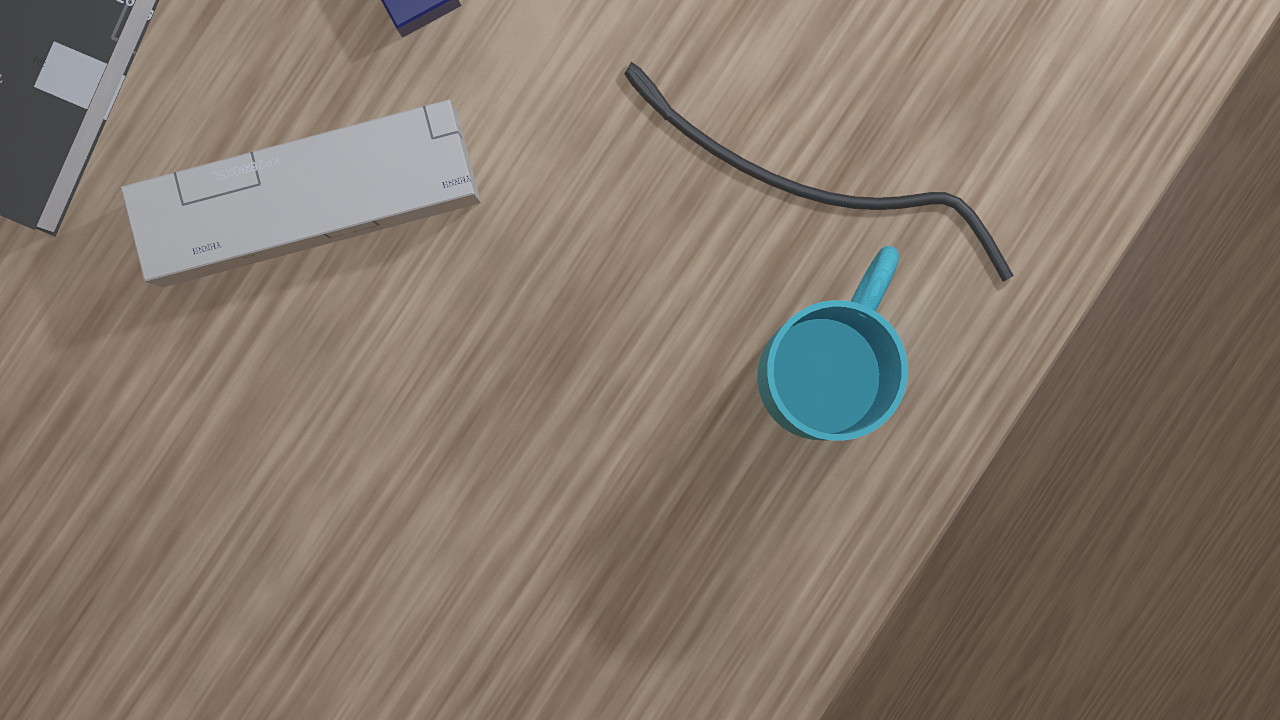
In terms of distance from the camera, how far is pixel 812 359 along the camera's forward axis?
0.944 meters

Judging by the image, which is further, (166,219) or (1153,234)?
(1153,234)

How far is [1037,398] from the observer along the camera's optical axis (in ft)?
5.371

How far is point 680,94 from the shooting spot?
955 millimetres

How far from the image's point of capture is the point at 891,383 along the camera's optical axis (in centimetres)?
88.8

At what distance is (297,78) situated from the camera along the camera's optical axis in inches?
37.70

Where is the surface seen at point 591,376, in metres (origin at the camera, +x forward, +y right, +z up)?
(0.949, -0.025, -0.009)

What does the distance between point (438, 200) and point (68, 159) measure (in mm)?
194

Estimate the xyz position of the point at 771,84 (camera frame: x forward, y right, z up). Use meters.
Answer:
(0.954, 0.069, 0.144)

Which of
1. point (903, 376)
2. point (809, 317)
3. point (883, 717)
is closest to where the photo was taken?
point (903, 376)

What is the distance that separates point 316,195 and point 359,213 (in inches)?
0.93

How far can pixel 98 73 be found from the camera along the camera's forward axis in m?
0.926

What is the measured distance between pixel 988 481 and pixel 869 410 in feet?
2.390

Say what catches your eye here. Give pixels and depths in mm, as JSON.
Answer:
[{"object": "box", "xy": [300, 194], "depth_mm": 918}]

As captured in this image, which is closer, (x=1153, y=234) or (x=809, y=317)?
(x=809, y=317)

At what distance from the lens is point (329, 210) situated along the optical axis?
917 millimetres

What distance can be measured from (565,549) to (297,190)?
0.752ft

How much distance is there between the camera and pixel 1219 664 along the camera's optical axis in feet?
5.331
